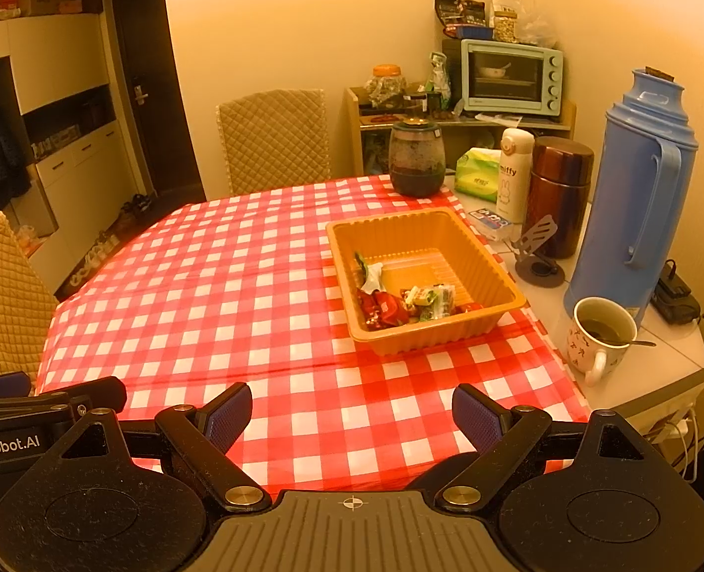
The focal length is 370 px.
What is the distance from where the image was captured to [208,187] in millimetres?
1660

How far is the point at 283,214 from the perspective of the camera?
0.77 m

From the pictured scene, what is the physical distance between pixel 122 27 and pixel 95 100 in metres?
0.75

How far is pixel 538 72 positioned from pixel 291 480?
5.094ft

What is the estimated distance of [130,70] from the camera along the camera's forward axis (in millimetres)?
2459

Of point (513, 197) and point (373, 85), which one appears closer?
point (513, 197)

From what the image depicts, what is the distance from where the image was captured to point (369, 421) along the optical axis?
372 millimetres

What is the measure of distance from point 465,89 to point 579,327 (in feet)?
3.84

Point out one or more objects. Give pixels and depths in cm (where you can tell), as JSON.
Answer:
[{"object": "red-checked table", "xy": [215, 294], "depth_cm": 57.5}, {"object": "dark glass jar", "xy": [416, 160]}, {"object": "spoon", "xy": [641, 343]}, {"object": "white bottle", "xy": [515, 175], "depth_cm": 62.7}, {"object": "blue thermos", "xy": [636, 195], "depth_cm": 31.1}, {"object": "orange plastic tray", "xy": [502, 284], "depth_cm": 44.1}]

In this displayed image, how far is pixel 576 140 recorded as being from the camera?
1.23 meters

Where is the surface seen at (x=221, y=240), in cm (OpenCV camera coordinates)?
(-26.6, -9.4, 72.0)

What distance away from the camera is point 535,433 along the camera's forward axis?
7.6 cm

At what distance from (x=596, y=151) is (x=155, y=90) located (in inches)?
128.83

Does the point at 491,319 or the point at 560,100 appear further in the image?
the point at 560,100

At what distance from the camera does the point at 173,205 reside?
9.522ft

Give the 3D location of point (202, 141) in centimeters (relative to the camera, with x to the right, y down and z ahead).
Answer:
(-68.7, -67.2, 152.2)

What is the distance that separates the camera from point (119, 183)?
104.68 inches

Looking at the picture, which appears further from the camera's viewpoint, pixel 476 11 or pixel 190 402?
pixel 476 11
